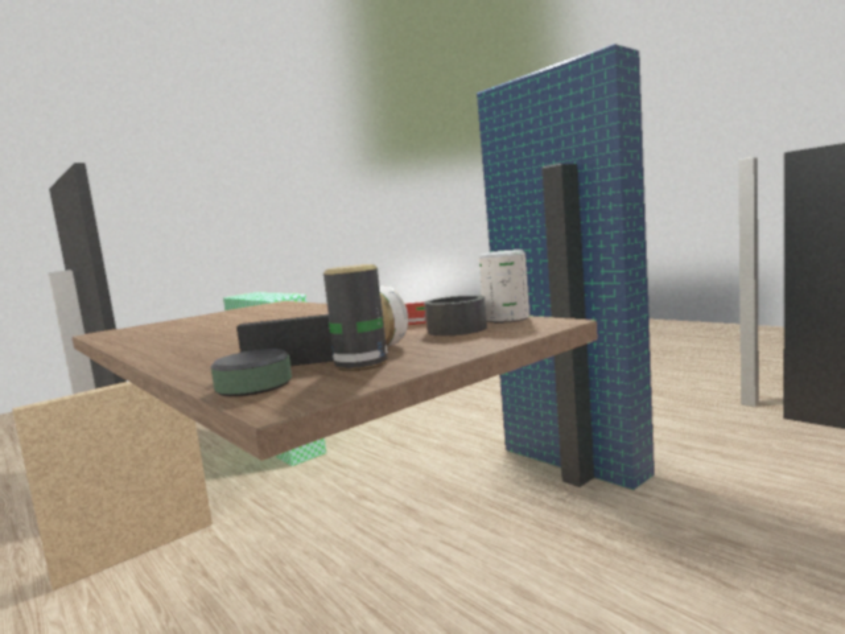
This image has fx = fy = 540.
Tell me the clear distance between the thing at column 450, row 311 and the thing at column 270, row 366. 248 millimeters
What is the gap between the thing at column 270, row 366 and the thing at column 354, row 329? 54 millimeters
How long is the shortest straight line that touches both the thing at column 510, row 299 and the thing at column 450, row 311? 15 millimeters
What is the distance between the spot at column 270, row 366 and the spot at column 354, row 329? 104 millimeters
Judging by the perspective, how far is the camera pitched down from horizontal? 9 degrees
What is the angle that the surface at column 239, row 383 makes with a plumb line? 0 degrees
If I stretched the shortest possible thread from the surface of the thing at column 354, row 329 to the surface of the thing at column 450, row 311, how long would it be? 139 millimeters
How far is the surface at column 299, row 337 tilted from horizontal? 90 degrees
